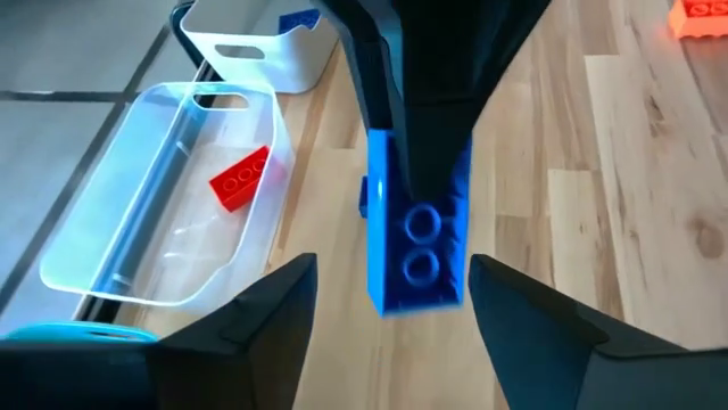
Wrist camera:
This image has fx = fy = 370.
How far does the camera sit from the red block at [238, 177]? (Unit: centimetres)
35.0
How much distance separates the camera from the point at [504, 246]? (Unit: centimetres)
29.4
Straight-line distance, the point at [603, 171] to the point at [306, 111]? (Unit: centimetres)
29.1
What distance separates the blue block at [415, 228] from the camera? (Unit: centimetres)
10.5
Straight-line distance, the blue block at [415, 228] to the point at [295, 343]? (Unit: centimetres)
4.5
How far away does the point at [640, 304] sit from the point where this was shot? (Unit: centimetres)
25.8
what is distance between the point at [504, 246] and the red block at [238, 177]
(Unit: centimetres)
24.6
Along the viewing direction, how far away is the point at [295, 343]? (Unit: centimetres)
8.3
